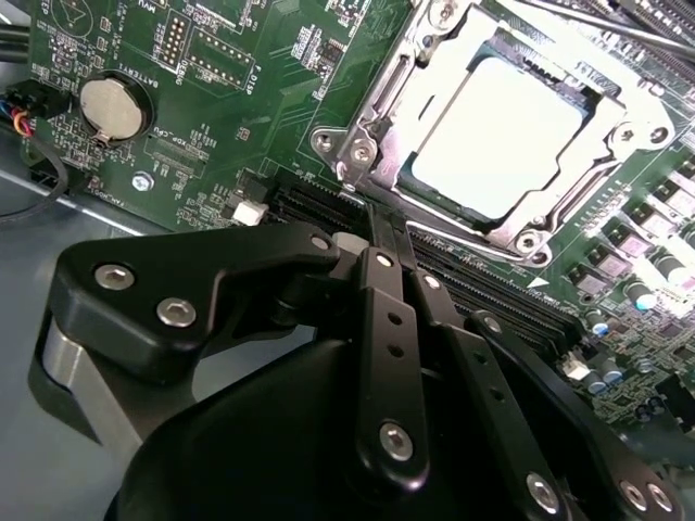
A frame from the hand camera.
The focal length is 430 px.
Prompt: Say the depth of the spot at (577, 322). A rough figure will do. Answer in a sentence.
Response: That's 180 mm.

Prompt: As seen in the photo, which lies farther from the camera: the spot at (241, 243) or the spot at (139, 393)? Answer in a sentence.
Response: That would be the spot at (241, 243).

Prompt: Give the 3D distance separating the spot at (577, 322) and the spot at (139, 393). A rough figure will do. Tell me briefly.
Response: Around 172 mm.

